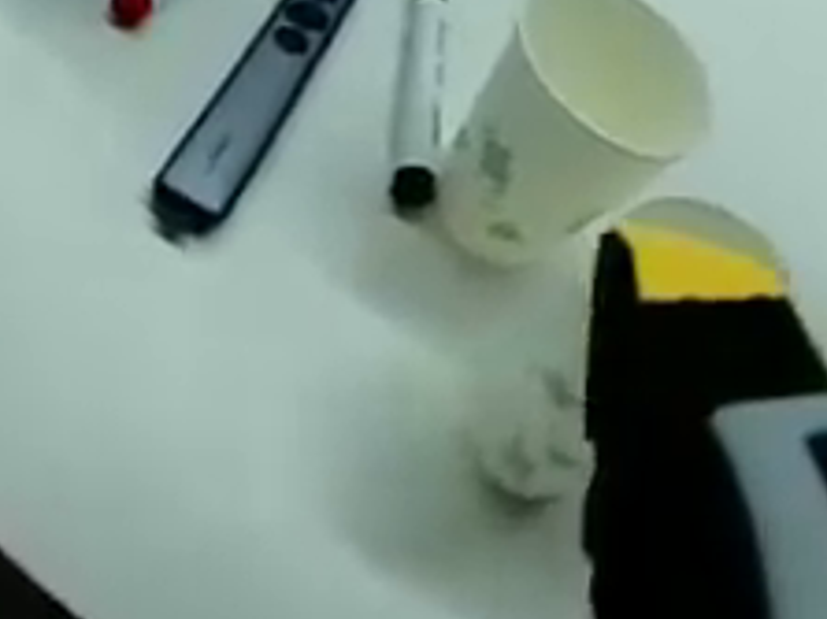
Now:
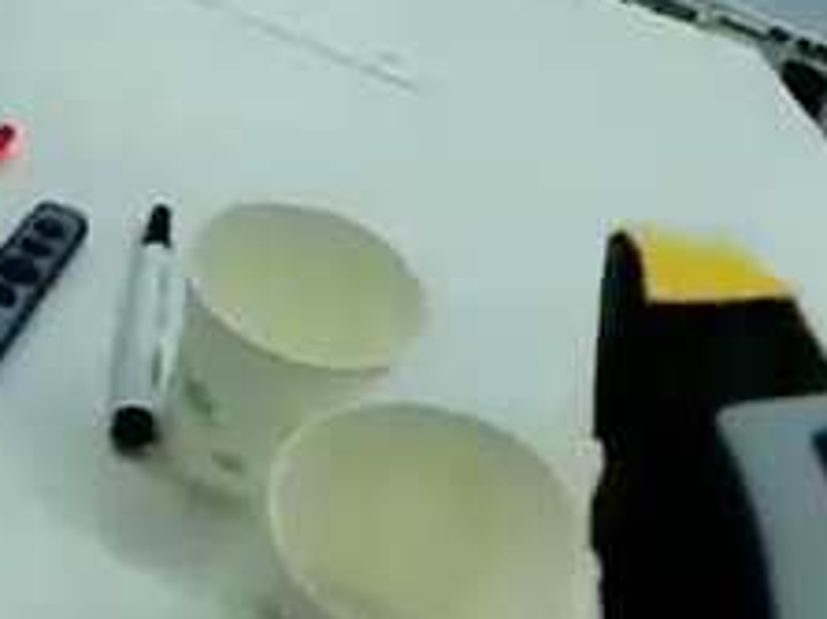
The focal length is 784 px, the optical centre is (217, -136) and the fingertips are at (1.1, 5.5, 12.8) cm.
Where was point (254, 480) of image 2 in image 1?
[532, 252]
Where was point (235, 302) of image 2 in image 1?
[558, 74]
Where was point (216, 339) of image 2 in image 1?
[534, 109]
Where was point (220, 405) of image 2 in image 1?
[513, 174]
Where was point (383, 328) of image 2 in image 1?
[679, 117]
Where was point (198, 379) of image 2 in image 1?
[503, 147]
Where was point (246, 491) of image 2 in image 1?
[518, 260]
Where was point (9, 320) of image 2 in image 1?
[300, 68]
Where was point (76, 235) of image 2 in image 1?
out of view
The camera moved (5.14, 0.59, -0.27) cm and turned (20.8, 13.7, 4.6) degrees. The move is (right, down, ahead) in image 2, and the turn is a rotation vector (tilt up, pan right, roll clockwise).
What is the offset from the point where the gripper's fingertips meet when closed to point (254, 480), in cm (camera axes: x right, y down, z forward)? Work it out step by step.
In image 1: (532, 252)
Lens distortion: too large to triangulate
Depth ≈ 17.9 cm
Right of the camera ≈ 1.1 cm
Down from the camera ≈ 18.3 cm
Offset = (right, down, depth) - fingertips = (1.1, 18.3, 17.9) - (1.1, 5.5, 12.8) = (0.0, 12.8, 5.1) cm
Between the fingers? no
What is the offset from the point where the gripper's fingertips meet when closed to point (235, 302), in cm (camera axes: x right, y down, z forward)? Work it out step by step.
In image 1: (558, 74)
Lens distortion: too large to triangulate
Depth ≈ 22.2 cm
Right of the camera ≈ 0.6 cm
Down from the camera ≈ 14.0 cm
Offset = (right, down, depth) - fingertips = (0.6, 14.0, 22.2) - (1.1, 5.5, 12.8) = (-0.5, 8.5, 9.4) cm
Between the fingers? no
